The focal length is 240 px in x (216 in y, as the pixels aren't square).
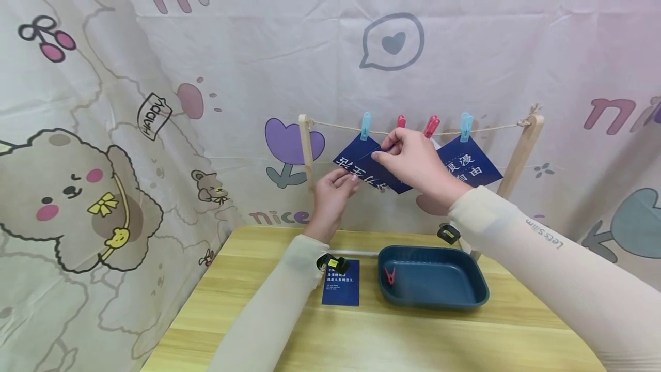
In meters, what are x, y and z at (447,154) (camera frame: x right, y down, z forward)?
(0.215, -0.066, 0.468)

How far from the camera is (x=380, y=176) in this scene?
53.2cm

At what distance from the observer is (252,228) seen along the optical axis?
0.80 metres

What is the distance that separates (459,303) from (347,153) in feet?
1.53

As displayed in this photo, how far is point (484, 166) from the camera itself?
47.2 centimetres

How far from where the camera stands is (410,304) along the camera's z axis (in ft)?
1.85

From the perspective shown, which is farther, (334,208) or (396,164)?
(334,208)

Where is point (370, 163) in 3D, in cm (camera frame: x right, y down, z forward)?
(7.2, -5.0, 50.9)

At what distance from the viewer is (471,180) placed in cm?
49.9

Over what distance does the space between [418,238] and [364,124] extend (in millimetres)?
457

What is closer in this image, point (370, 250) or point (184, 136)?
point (184, 136)

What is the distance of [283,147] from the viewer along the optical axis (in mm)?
582

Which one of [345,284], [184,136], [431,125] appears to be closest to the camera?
[431,125]

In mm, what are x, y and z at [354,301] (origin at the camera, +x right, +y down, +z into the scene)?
(43, 317, 586)

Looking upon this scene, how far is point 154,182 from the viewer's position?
516mm

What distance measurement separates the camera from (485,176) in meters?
0.49

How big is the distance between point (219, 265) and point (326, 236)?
1.422ft

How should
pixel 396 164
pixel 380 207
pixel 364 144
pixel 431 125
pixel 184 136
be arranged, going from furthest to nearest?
1. pixel 380 207
2. pixel 184 136
3. pixel 364 144
4. pixel 431 125
5. pixel 396 164

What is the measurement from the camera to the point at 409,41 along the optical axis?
0.40 meters

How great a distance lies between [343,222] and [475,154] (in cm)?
44.5

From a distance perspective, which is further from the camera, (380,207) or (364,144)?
(380,207)

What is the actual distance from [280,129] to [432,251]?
1.829 feet

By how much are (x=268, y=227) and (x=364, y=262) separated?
343 mm
